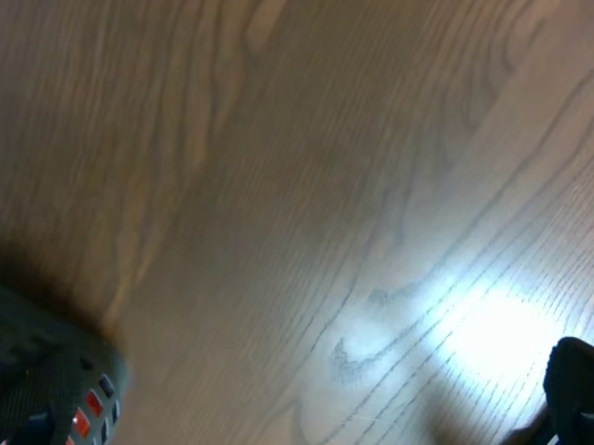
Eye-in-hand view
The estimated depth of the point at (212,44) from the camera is 0.335 m.
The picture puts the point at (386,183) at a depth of 0.349 m.
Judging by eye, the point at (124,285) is 0.387 m from the camera.
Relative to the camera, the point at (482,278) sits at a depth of 0.362 m.
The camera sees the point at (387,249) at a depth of 0.362 m.
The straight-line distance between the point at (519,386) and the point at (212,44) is 0.401 m.
